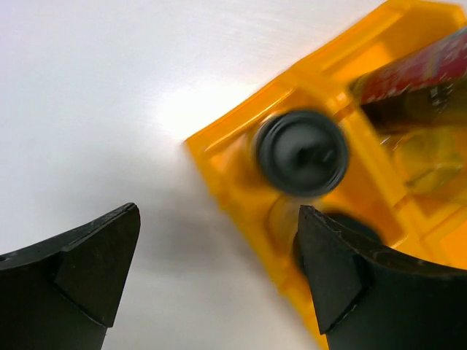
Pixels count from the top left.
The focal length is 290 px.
gripper advance to level with the yellow tray seen at [424, 227]: 34 mm
left/right shift for the yellow tray seen at [424, 227]: right 165 mm
